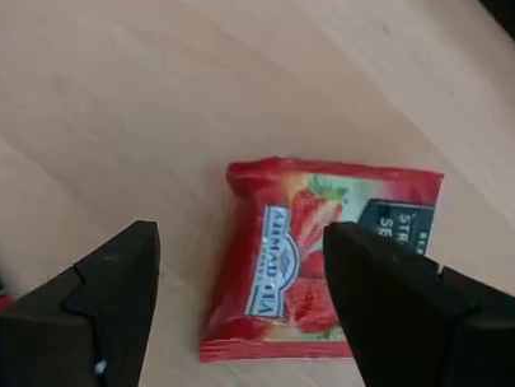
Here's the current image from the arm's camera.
> Gripper needs to go left or right to reach the red strawberry sachet seen at x=274, y=316? Return JSON.
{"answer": "right"}
> Point the gripper at the red strawberry sachet seen at x=274, y=316: going by the camera picture, up or down? Return JSON.
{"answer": "down"}
> Would the hand remain short of the red strawberry sachet seen at x=274, y=316 following a 0.03 m forward move along its axis? Return JSON.
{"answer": false}
